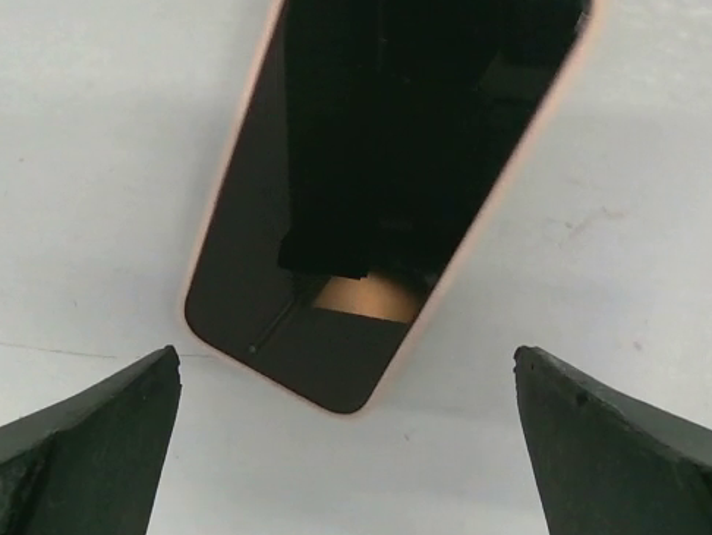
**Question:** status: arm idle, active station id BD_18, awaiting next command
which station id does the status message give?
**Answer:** BD_18

**Question:** The phone @ (384, 145) — depth?
**Answer:** approx. 0.153 m

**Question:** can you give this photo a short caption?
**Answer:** phone between two gripper fingers

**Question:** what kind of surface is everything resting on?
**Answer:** a scuffed whitish surface

**Question:** Which sits further from the lens, the spot at pixel (342, 122) or the spot at pixel (85, 353)?
**Answer:** the spot at pixel (85, 353)

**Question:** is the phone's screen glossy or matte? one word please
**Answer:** glossy

**Question:** What's farther from the viewpoint: the spot at pixel (213, 117) or the spot at pixel (84, 529)?
**Answer:** the spot at pixel (213, 117)

**Question:** How far is the spot at pixel (299, 345) from me, looking through this camera?
**Answer:** approx. 0.182 m

